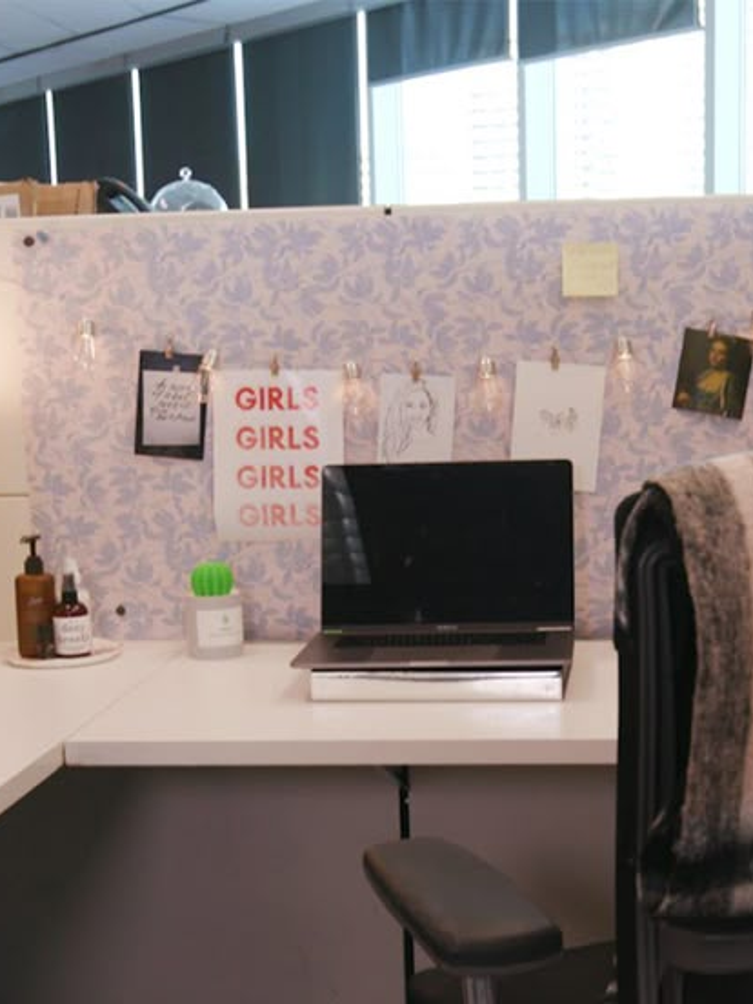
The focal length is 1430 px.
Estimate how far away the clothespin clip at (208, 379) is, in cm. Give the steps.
Opposite edges: (215, 349), (204, 403)
Actual span ≈ 7.9 cm
Span in pixels = √((215 − 204)² + (403 − 349)²) = 55 px
Depth = focal length × actual span ÷ span in pixels = 1430 × 7.9 ÷ 55 = 205.4 cm
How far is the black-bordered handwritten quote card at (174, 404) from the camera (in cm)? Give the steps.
Opposite edges: (174, 351), (168, 458)
Actual span ≈ 15.3 cm
Span in pixels = √((174 − 168)² + (458 − 351)²) = 107 px
Depth = focal length × actual span ÷ span in pixels = 1430 × 15.3 ÷ 107 = 204.5 cm
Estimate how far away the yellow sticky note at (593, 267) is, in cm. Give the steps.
Opposite edges: (560, 270), (619, 270)
Actual span ≈ 8.0 cm
Span in pixels = 619 − 560 = 59 px
Depth = focal length × actual span ÷ span in pixels = 1430 × 8.0 ÷ 59 = 193.9 cm
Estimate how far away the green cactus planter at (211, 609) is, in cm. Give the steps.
Opposite edges: (213, 560), (216, 658)
Actual span ≈ 13.4 cm
Span in pixels = √((216 − 213)² + (658 − 560)²) = 98 px
Depth = focal length × actual span ÷ span in pixels = 1430 × 13.4 ÷ 98 = 195.5 cm
